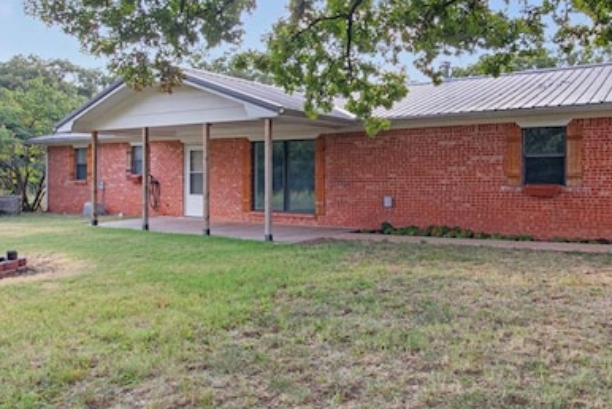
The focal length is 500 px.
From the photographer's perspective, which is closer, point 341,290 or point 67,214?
point 341,290

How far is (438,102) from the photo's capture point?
436 inches

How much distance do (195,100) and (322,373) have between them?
8.99m

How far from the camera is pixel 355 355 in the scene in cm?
386

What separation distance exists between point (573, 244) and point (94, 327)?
301 inches

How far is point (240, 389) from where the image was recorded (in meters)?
3.41

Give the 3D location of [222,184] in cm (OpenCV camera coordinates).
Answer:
(-225, -59, 1446)

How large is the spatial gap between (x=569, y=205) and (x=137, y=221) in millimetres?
11241

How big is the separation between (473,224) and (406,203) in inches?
62.6

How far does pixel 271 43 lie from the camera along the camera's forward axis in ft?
25.6

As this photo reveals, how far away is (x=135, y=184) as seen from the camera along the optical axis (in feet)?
54.8

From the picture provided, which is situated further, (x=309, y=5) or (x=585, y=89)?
(x=585, y=89)

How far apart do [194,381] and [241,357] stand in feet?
1.53

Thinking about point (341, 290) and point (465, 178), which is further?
point (465, 178)

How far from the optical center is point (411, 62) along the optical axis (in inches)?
316

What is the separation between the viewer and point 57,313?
17.6 feet

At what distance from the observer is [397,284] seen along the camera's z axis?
6.05 m

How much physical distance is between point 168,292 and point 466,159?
6.65 meters

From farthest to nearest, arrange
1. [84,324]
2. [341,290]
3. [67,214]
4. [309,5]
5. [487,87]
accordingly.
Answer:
[67,214], [487,87], [309,5], [341,290], [84,324]

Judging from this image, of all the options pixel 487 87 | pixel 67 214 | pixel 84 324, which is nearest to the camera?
pixel 84 324

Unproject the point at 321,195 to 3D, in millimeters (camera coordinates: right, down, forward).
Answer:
(422, -234, 12433)

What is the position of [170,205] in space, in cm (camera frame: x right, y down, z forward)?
(-401, -2, 1593)

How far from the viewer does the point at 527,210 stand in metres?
9.46
